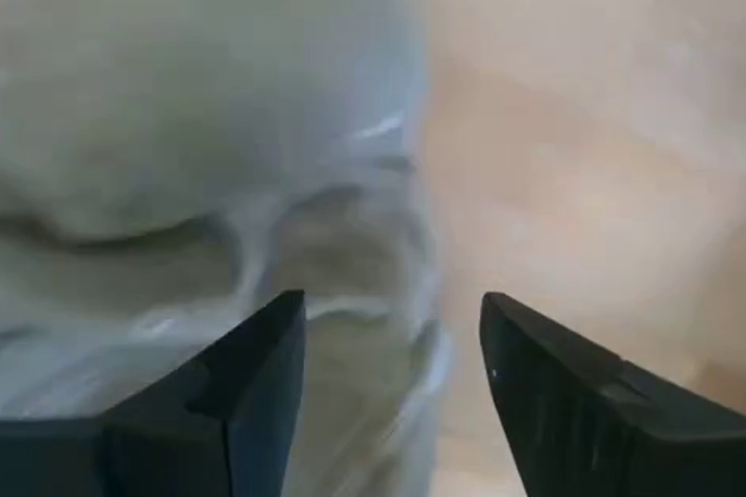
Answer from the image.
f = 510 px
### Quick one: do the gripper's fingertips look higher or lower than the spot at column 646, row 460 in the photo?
higher

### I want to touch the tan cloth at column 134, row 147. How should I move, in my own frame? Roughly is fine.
0.06 m to the left, 0.03 m up and 0.01 m forward

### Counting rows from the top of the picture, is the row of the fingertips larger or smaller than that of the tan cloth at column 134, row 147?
larger

